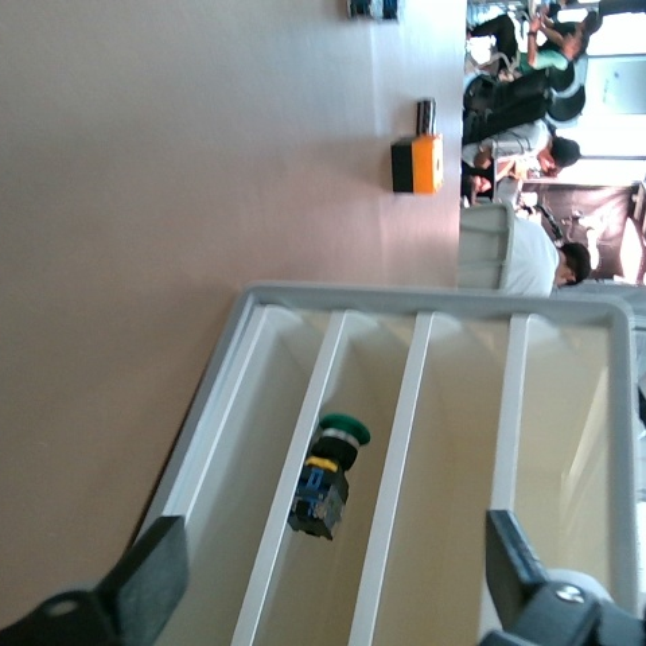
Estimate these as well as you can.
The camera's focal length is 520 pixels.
How wide is the button where the fingers would close on it?
3.2 cm

I'm curious how long the button is.
8.1 cm

